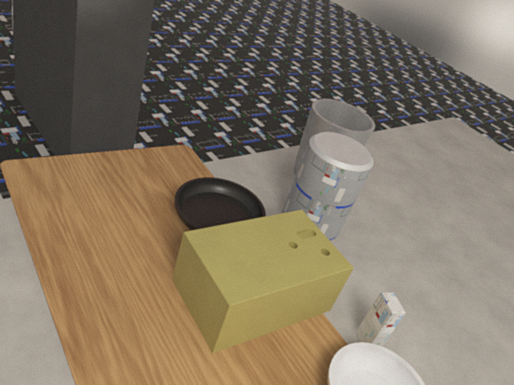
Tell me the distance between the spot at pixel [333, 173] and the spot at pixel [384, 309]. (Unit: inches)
5.8 in

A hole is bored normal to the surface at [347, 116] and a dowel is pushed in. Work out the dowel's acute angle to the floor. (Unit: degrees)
3°

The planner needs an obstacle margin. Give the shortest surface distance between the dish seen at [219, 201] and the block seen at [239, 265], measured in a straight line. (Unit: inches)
0.7 in

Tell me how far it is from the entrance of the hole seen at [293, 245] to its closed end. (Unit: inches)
0.2 in

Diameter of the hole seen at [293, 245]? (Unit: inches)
0.3 in

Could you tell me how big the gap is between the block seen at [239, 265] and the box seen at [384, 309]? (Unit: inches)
1.2 in

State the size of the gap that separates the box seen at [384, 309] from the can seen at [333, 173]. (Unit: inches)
4.8 in

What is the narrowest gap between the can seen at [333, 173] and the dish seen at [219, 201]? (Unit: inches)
1.1 in

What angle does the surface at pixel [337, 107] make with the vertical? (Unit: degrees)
2°

